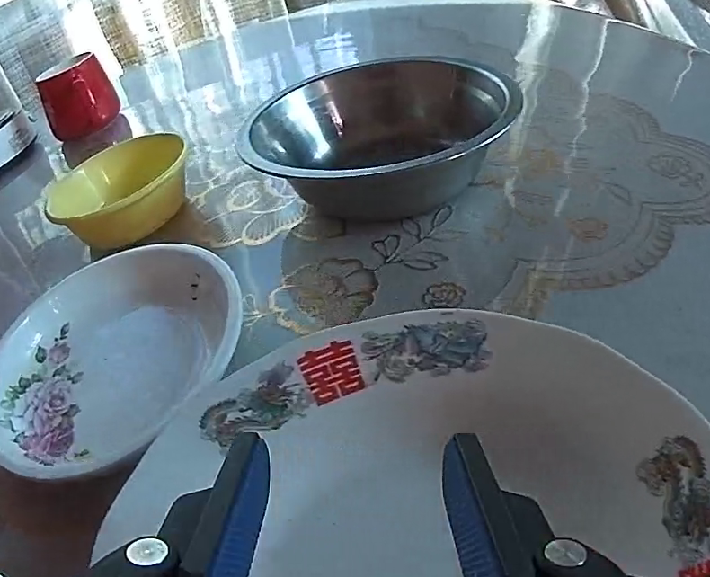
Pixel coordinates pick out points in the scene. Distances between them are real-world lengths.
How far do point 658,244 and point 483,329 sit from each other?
0.14m

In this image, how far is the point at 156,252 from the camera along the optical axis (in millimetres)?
295

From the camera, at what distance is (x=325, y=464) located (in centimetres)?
17.9

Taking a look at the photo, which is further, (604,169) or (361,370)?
(604,169)

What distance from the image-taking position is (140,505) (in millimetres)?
159

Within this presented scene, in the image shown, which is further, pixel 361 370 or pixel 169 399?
pixel 169 399

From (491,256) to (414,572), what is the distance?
0.17 meters

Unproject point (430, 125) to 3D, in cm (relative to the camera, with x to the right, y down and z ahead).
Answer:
(5.0, -10.7, 35.0)

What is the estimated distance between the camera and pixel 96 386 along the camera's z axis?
0.834 feet

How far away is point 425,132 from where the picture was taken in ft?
1.16

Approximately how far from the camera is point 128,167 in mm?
402

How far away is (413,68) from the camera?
35.1 centimetres

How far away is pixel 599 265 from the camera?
258 millimetres

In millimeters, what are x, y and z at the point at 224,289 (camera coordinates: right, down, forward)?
(-62, 1, 257)

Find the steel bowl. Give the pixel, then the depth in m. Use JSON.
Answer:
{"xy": [380, 138], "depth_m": 0.369}

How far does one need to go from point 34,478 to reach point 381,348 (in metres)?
0.15

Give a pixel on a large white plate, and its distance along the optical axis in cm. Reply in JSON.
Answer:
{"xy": [546, 390], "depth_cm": 17.1}

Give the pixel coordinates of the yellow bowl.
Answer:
(119, 192)

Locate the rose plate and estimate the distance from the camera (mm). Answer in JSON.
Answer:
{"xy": [124, 363], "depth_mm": 264}

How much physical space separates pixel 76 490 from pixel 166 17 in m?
1.01

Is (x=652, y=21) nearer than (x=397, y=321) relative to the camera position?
No
